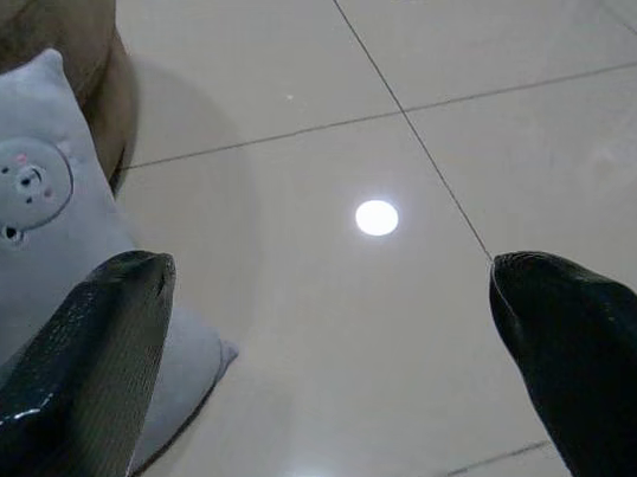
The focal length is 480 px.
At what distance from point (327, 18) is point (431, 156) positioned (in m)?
0.410

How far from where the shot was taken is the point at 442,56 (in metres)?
0.928

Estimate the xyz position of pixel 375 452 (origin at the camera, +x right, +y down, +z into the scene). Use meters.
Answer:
(0.063, 0.236, 0.542)

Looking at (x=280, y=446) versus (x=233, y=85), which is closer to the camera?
(x=280, y=446)

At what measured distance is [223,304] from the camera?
629 millimetres

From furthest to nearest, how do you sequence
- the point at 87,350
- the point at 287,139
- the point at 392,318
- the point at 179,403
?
the point at 287,139
the point at 392,318
the point at 179,403
the point at 87,350

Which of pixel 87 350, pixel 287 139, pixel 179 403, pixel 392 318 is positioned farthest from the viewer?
pixel 287 139

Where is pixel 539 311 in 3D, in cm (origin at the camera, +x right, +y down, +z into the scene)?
(3.9, 1.3, 8.8)

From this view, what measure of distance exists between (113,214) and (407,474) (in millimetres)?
409

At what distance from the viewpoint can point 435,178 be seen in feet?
2.549

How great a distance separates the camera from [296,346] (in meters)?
0.602

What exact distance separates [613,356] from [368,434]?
1.716 feet

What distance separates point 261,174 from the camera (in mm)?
773

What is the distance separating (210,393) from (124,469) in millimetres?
514

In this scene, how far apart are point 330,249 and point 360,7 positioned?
60.3cm

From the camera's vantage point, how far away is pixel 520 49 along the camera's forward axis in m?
0.943

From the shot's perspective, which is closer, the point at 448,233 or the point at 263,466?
the point at 263,466

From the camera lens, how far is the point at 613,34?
0.969 m

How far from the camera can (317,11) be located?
100.4 cm

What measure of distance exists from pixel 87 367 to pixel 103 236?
400mm

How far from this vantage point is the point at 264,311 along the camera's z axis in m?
0.627

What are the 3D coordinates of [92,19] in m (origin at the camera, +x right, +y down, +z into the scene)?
(-0.284, -0.276, 0.588)

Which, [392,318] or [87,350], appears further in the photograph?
[392,318]
